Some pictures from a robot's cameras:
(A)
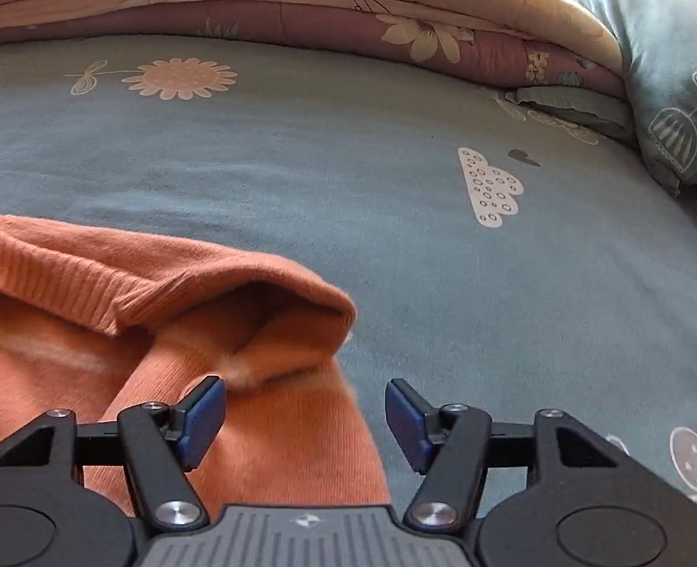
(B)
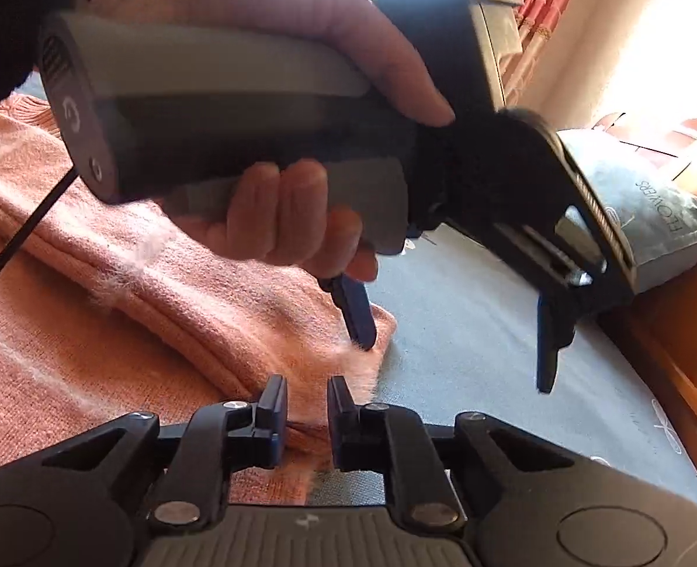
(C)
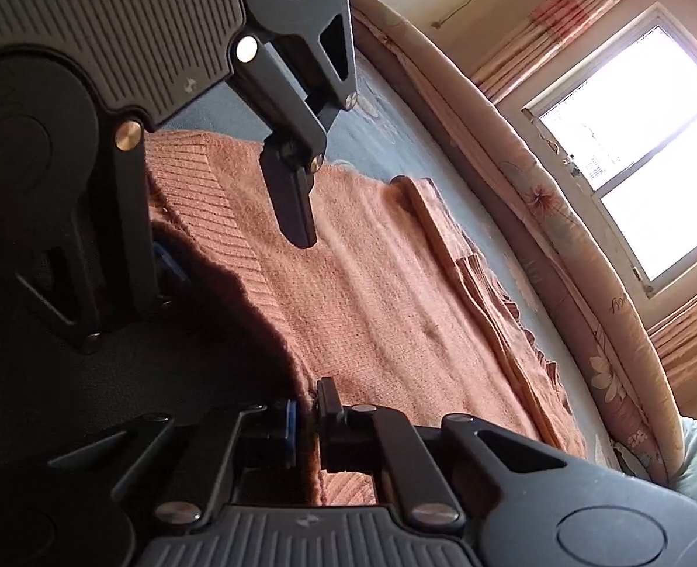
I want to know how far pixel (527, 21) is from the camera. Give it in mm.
About 2247 millimetres.
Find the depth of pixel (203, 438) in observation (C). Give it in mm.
About 82 millimetres.
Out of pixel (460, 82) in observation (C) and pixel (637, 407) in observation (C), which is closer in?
Pixel (637, 407) in observation (C).
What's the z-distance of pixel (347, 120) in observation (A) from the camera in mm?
About 461 millimetres.
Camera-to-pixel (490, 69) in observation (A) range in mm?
About 639 millimetres.
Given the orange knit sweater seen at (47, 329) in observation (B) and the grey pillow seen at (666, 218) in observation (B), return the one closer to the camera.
The orange knit sweater.
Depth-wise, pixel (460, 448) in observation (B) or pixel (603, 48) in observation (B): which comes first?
Pixel (460, 448) in observation (B).
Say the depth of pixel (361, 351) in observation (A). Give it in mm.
About 259 millimetres.
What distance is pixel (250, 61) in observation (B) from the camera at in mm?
About 97 millimetres.
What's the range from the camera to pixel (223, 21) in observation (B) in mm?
About 100 millimetres.
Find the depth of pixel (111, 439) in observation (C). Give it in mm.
About 76 millimetres.
